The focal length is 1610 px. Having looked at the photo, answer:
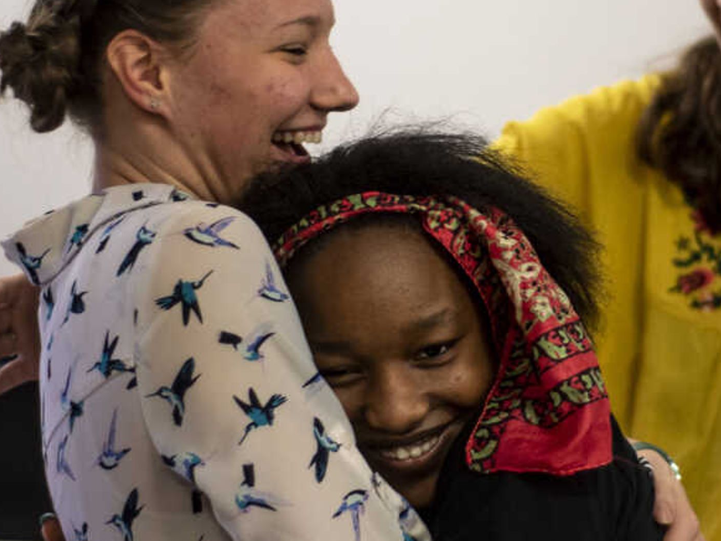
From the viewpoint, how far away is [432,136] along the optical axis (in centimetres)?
114

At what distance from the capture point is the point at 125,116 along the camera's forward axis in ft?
3.77

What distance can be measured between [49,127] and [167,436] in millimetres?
366

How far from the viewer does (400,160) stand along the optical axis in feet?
3.56

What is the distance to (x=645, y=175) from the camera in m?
1.74

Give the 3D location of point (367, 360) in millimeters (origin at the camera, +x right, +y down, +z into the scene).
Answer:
(5, 56, 1018)

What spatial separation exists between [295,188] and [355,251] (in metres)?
0.09

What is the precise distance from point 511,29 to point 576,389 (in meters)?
1.90

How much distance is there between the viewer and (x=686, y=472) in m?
1.61

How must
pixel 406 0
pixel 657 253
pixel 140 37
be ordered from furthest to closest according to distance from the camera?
pixel 406 0
pixel 657 253
pixel 140 37

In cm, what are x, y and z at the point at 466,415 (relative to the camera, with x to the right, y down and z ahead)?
(7, 9, 104)

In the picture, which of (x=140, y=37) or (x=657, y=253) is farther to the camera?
(x=657, y=253)

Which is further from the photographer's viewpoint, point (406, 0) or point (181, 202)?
point (406, 0)

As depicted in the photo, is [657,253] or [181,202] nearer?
[181,202]

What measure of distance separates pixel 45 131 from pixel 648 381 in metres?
0.72

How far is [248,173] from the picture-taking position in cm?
116

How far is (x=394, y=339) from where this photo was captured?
1.01 metres

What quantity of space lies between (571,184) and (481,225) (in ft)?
2.47

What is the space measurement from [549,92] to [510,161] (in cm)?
158

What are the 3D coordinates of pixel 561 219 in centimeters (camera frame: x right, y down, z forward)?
(15, -4, 117)

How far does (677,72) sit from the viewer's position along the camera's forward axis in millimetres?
1791

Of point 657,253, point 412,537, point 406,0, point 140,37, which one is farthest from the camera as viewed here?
point 406,0

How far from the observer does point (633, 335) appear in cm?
171
